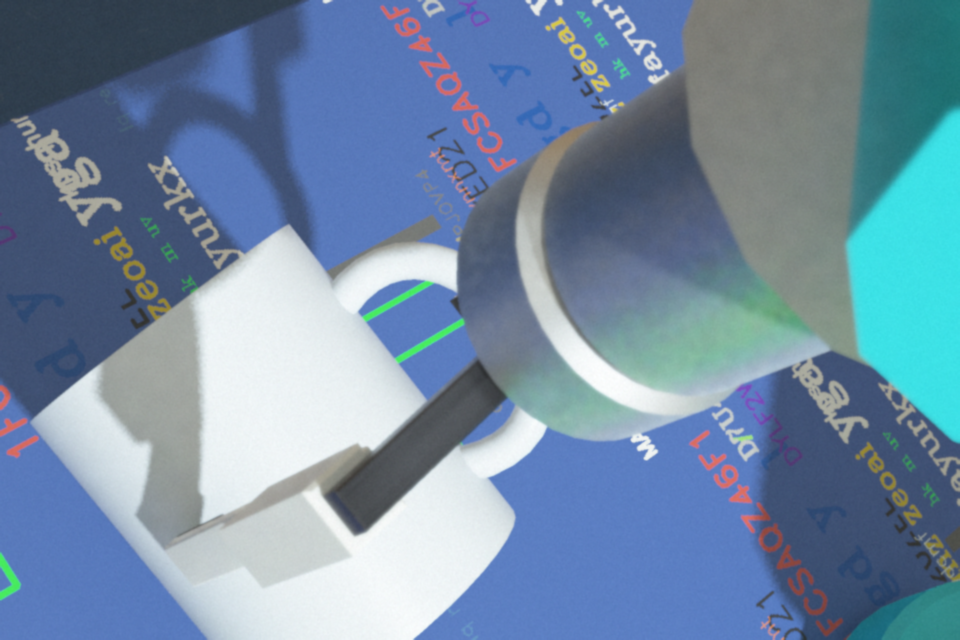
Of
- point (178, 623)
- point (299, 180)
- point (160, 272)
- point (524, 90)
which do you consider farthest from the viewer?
point (524, 90)

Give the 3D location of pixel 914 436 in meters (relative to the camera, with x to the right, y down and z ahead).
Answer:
(0.177, 0.047, 0.603)

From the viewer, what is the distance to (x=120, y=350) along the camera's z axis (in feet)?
1.14

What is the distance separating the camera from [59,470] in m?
0.47

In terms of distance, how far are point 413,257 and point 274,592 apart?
0.09 meters

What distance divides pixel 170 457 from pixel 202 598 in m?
0.04

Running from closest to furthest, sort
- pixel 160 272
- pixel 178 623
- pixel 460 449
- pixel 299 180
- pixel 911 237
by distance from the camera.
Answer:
pixel 911 237
pixel 460 449
pixel 178 623
pixel 160 272
pixel 299 180

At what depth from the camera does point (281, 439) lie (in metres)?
0.35

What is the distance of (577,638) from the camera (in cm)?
51.2

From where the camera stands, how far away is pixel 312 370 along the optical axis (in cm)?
36.1

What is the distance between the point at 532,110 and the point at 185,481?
284 mm

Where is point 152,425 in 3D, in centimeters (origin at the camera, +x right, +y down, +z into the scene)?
(-7.8, 2.5, 35.1)

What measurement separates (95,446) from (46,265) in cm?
15.1

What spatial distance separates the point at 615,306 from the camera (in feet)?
0.79

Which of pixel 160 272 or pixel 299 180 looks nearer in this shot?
pixel 160 272

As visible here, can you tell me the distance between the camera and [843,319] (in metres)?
0.20

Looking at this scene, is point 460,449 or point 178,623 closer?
point 460,449

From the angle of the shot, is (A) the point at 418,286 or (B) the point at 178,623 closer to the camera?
(B) the point at 178,623

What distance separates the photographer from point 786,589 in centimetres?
55.2

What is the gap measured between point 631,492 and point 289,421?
0.22 m

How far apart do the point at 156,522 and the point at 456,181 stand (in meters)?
0.24

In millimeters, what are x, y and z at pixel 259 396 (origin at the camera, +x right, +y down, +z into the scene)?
(-53, 18, 353)

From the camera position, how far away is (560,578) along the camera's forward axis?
518mm
